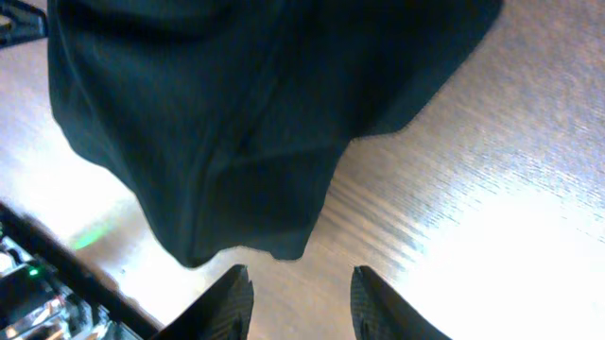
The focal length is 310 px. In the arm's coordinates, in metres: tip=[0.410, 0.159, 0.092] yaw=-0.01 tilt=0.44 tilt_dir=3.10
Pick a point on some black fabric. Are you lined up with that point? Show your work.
Black fabric: pixel (278, 84)
Where the gripper would land: (373, 166)
Offset right in the image: about -0.049 m
Offset up in the image: about 0.047 m
Image right, in the arm's axes = (cos(yaw), sin(yaw)) = (cos(-0.01), sin(-0.01)) = (1.000, -0.010)
Image up, in the arm's axes = (-sin(yaw), cos(yaw)) = (0.010, 1.000)
Move = offset right * image right + offset up * image up = -0.049 * (1.000, -0.010) + 0.047 * (0.010, 1.000) = (-0.049, 0.047) m
New position = tip + move = (0.410, 0.159) + (-0.049, 0.047) = (0.361, 0.206) m
Length of the move = sqrt((-0.049)^2 + 0.047^2) = 0.068 m
Lined up (within 0.02 m)? 0.068 >= 0.02, so no
